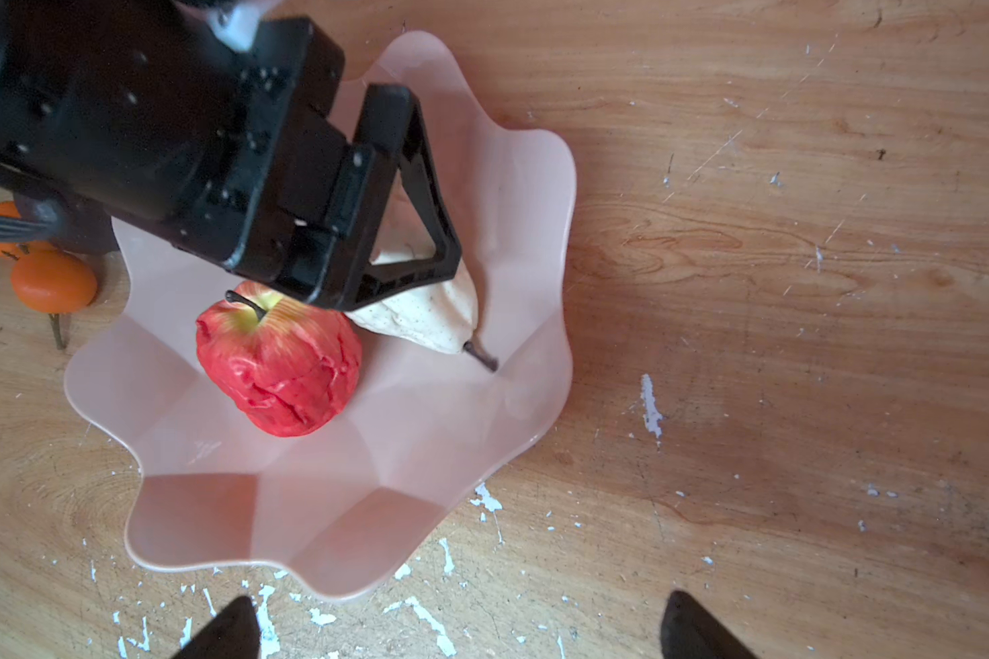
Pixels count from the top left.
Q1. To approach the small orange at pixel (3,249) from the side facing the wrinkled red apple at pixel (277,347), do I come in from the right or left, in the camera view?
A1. Right.

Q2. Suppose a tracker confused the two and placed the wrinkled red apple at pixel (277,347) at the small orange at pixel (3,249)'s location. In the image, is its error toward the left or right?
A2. Left.

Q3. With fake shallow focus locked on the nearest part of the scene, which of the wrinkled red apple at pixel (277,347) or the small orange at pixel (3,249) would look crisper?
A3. The wrinkled red apple.

